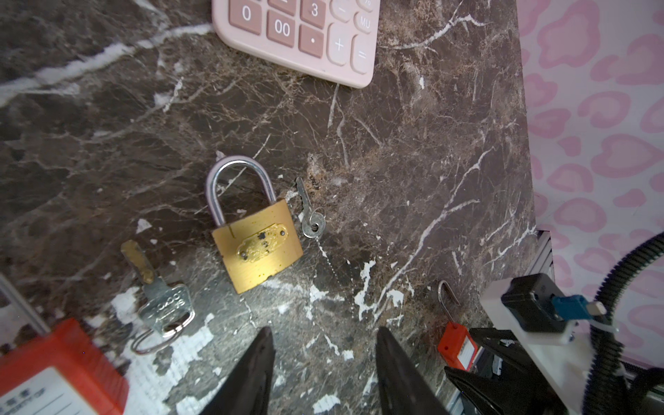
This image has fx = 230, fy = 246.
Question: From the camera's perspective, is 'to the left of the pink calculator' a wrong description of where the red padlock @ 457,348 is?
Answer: Yes.

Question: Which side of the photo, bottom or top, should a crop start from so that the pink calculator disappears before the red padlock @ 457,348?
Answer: Top.

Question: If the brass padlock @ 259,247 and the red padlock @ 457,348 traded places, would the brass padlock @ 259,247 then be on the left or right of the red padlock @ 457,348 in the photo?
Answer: Right.

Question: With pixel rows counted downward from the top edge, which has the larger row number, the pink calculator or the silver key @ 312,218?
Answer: The silver key.

